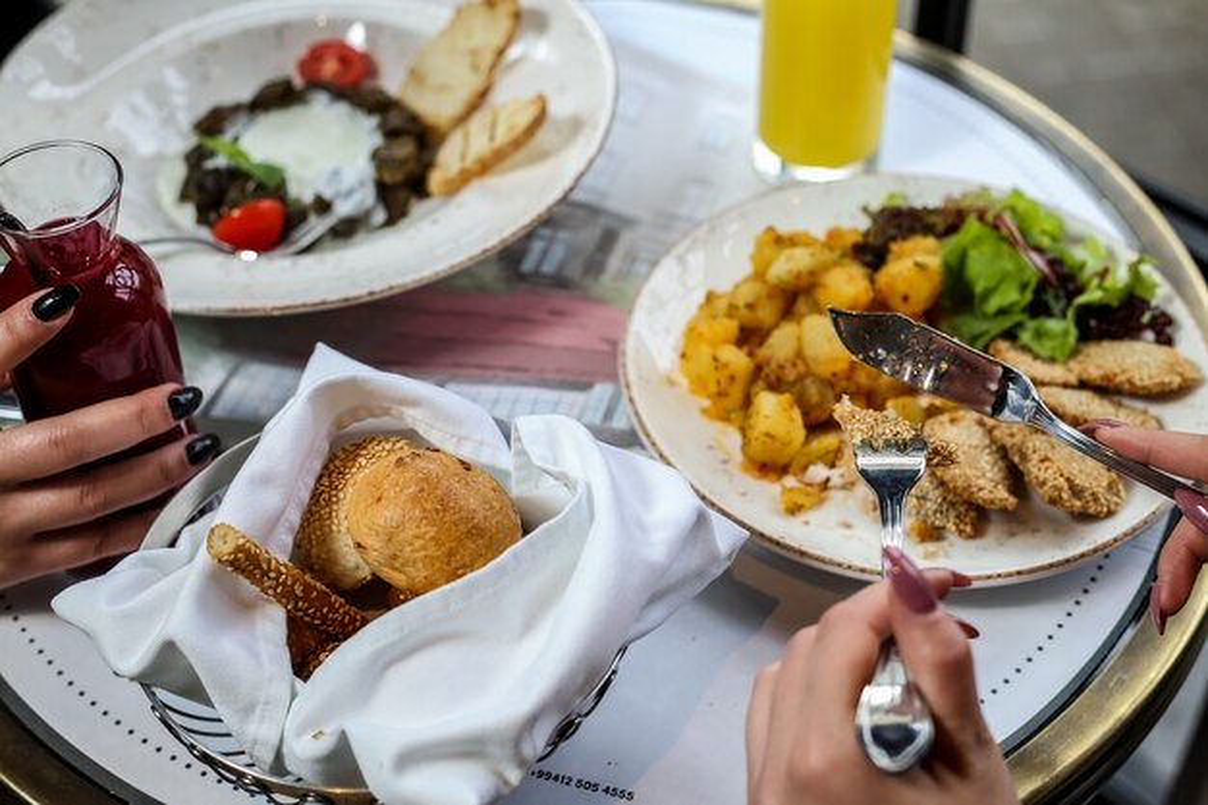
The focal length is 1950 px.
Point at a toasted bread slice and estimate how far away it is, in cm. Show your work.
Pixel: (485, 143)
Opposite edges: (429, 184), (545, 97)
Size in the image = sqrt((545 - 429)**2 + (184 - 97)**2) = 145 px
True size ~ 7.8 cm
Distance from the camera = focal length * true size / size in the image = 1950 * 7.8 / 145 = 104.9 cm
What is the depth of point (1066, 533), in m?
0.850
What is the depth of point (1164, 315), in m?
0.933
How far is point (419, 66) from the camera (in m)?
1.125
